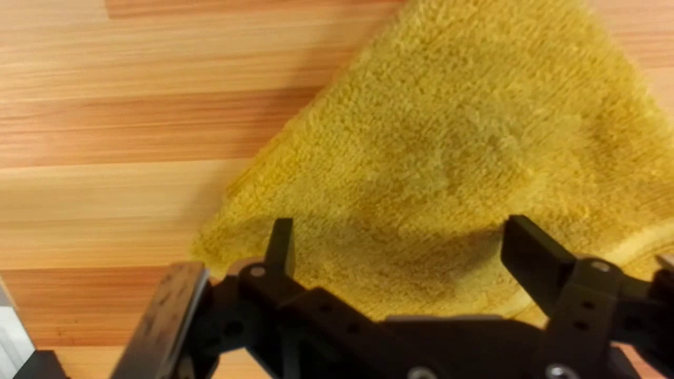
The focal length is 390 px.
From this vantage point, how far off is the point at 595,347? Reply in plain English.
It's roughly 7.6 cm from the lens.
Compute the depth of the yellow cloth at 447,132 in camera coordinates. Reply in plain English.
It's roughly 15.0 cm from the lens.
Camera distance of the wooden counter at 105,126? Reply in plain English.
It's roughly 17.0 cm from the lens.
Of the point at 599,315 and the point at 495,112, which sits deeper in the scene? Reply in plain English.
I'd go with the point at 495,112.
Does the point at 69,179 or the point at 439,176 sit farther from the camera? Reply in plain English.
The point at 69,179 is farther.
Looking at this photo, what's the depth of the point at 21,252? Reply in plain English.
The camera is 20.5 cm from the point at 21,252.
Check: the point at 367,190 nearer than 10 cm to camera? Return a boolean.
False
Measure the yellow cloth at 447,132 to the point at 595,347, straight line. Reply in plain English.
I get 9.2 cm.
